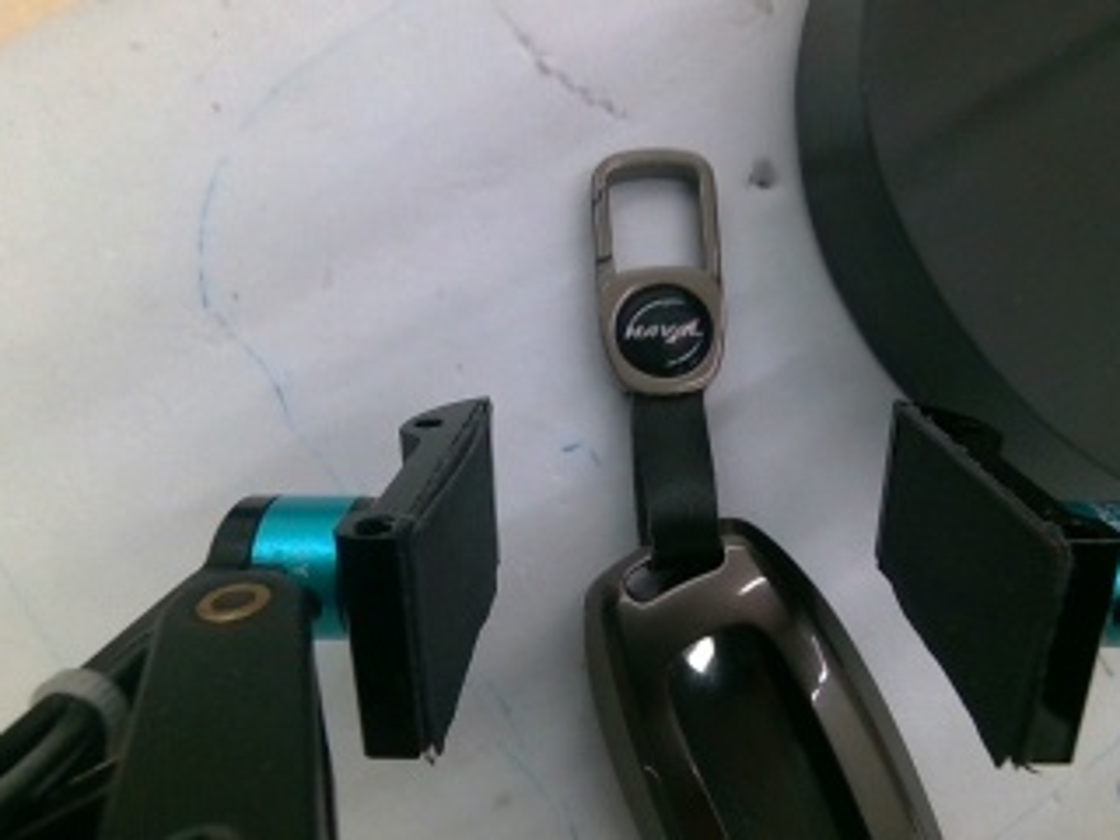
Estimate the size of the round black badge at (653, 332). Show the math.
True span ≈ 1.5 cm
Edge pixels: (617, 332), (712, 332)
Span in the image = 712 − 617 = 95 px
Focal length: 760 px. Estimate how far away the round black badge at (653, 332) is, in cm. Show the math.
Depth = focal length × true span ÷ span in the image = 760 × 1.5 ÷ 95 = 12.0 cm
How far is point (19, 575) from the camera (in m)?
0.123
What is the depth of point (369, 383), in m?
0.128
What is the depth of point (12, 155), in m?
0.130
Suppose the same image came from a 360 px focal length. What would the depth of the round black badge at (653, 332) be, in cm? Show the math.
Depth = focal length × true span ÷ span in the image = 360 × 1.5 ÷ 95 = 5.7 cm
